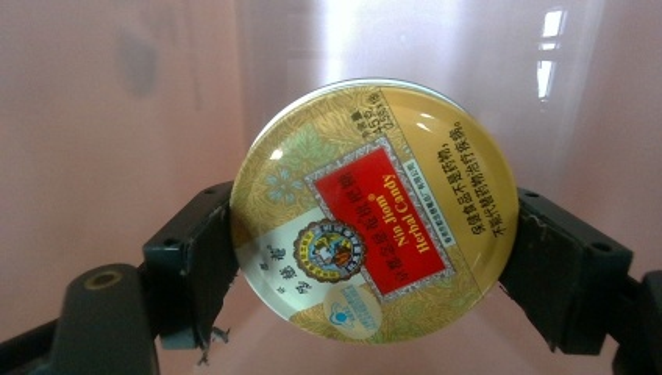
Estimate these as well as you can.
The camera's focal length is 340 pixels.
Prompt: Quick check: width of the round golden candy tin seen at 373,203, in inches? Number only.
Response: 2.7

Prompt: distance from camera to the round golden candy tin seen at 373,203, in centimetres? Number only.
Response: 7.9

